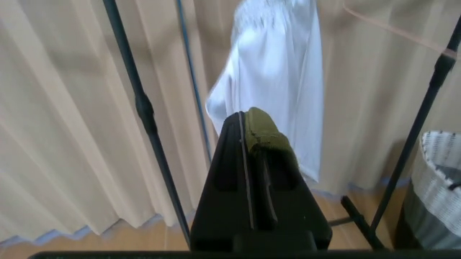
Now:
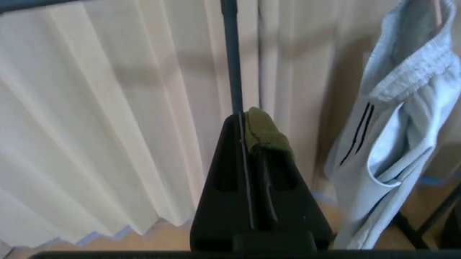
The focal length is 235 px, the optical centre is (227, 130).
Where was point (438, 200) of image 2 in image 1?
[398, 199]
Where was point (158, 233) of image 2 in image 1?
[116, 233]
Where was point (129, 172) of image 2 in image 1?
[78, 162]
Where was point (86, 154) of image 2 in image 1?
[29, 139]
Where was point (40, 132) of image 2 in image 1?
out of view
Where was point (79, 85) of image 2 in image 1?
[16, 68]
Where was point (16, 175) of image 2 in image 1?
out of view
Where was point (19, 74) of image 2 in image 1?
out of view
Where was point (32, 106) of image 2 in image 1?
out of view
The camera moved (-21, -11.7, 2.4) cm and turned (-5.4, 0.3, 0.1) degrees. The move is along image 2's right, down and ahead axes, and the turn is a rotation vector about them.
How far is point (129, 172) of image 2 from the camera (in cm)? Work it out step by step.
In image 1: (78, 162)
Lens distortion: small
Without the rotation = (78, 162) rotated by (5.4, -0.3, -0.1) degrees = (78, 140)
Parallax in x = 78 − 129 = -51 px
Pixels from centre = 78 − 227 = -149 px
Depth = (focal length × move right − pixels from centre × move ahead) ÷ parallax = (235 × (-21) − (-149) × 2.4) ÷ (-51) = (-4935 − (-357.6)) ÷ (-51) = -4577.4 ÷ (-51) = 89.8 cm
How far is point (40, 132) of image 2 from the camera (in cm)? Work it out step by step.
In image 1: out of view, so can't triangulate
Depth ≈ 66.2 cm
